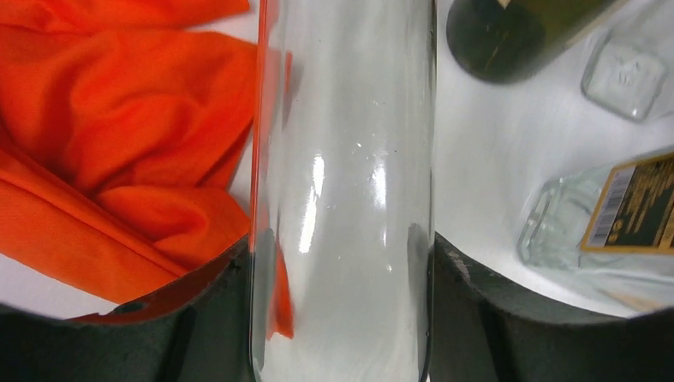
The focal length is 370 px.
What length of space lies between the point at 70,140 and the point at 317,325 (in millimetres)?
191

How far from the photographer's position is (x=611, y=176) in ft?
0.554

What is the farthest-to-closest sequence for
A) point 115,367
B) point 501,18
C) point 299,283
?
point 501,18
point 299,283
point 115,367

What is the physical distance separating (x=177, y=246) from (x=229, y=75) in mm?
97

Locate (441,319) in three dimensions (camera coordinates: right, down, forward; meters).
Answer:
(0.028, 0.035, 0.099)

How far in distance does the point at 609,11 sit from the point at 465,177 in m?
0.109

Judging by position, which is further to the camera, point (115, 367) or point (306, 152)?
point (306, 152)

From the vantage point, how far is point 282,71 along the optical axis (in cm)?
12.8

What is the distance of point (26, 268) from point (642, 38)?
0.422 m

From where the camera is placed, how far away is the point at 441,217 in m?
0.229

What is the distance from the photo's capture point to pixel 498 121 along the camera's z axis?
9.37 inches

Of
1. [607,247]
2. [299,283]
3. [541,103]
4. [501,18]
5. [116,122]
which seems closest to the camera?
[299,283]

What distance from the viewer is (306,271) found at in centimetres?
12.2

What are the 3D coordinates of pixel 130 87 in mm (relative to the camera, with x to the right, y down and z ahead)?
(-113, -56, 204)

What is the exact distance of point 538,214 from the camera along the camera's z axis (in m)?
0.230

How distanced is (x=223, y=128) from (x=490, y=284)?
0.176 metres

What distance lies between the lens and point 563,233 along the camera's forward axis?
203 mm

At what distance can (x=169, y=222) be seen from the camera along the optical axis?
0.201 metres

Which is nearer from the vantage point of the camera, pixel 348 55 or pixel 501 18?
pixel 348 55

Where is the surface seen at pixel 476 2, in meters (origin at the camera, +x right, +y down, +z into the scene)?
(0.074, -0.100, 0.192)

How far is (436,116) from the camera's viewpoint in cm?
23.7

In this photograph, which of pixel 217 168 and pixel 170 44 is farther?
pixel 217 168

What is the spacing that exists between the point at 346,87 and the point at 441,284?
0.230 ft
